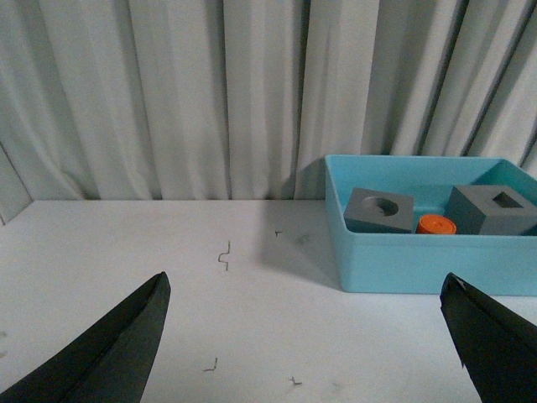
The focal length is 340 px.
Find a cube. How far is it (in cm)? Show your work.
Pixel: (372, 211)
Edge pixels: (345, 210), (412, 211)
Size in the image = √((412 - 345)² + (211 - 210)²) = 67 px
True size ≈ 9.3 cm
Distance = focal length × true size / size in the image = 340 × 9.3 / 67 = 47.2 cm
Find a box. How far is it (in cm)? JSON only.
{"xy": [399, 264], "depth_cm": 41.0}
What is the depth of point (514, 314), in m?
0.080
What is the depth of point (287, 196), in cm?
65.1
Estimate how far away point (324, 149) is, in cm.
57.9
